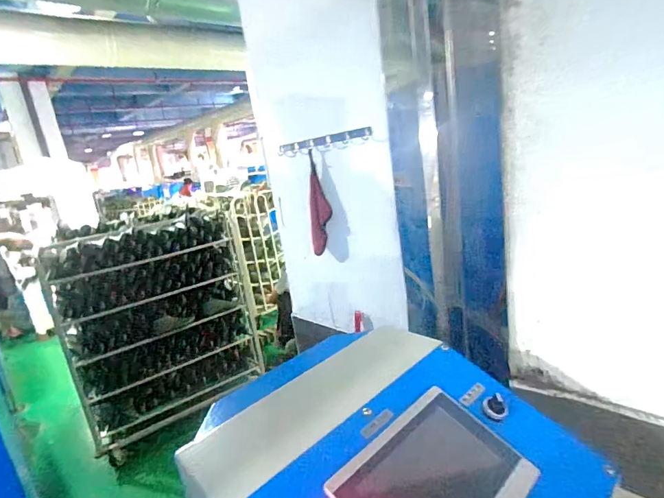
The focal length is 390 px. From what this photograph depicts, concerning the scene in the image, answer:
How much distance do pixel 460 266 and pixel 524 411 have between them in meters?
0.574

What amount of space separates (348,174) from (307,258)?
41.8cm

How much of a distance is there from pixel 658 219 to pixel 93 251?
96.30 inches

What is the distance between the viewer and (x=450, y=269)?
1.072 meters

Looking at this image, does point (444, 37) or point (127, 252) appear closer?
point (444, 37)

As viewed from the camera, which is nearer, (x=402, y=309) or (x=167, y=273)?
(x=402, y=309)

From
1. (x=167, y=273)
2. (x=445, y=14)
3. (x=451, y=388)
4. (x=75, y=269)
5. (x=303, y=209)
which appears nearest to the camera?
(x=451, y=388)

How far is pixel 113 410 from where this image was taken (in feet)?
7.815

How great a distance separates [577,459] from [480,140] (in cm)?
68.4

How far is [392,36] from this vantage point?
0.992m

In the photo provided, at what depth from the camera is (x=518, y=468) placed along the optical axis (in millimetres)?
438

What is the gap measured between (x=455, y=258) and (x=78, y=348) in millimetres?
2227

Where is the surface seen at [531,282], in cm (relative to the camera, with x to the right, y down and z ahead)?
(49.1, 8.3, 95.6)

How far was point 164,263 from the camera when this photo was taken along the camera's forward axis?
235.3cm

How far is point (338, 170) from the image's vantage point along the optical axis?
4.096 feet

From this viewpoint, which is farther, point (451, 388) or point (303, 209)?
point (303, 209)

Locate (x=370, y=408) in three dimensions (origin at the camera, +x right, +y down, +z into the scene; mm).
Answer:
(48, 199, 482)

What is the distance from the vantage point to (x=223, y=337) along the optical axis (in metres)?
2.645

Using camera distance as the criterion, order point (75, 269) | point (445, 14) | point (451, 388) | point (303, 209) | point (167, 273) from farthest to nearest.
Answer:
point (167, 273) → point (75, 269) → point (303, 209) → point (445, 14) → point (451, 388)

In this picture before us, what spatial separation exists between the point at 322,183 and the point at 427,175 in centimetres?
39.9

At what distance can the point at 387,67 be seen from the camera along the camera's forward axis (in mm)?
1029

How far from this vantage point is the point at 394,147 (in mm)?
1078

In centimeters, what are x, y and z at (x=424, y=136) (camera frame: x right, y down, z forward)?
(24.3, -29.3, 101.6)
